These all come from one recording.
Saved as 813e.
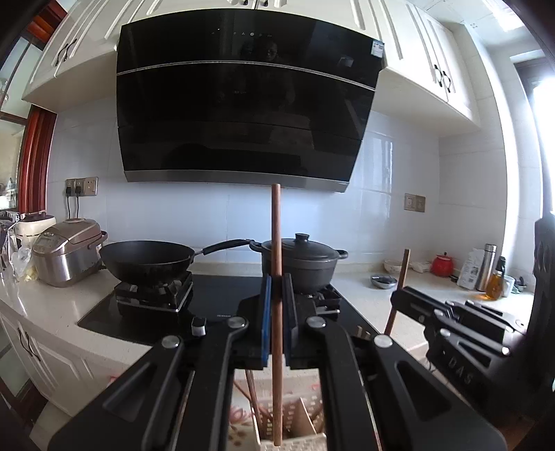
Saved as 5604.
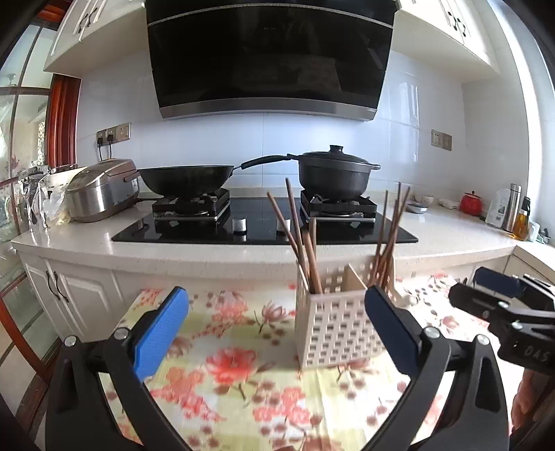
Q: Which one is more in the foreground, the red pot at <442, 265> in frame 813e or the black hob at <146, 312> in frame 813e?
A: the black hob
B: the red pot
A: A
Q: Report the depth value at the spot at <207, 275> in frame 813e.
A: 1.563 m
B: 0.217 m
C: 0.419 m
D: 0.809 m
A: D
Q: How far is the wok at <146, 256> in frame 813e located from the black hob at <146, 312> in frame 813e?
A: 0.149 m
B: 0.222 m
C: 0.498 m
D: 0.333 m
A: B
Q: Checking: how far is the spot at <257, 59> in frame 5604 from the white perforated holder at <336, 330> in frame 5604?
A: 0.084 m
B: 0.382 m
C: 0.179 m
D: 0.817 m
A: D
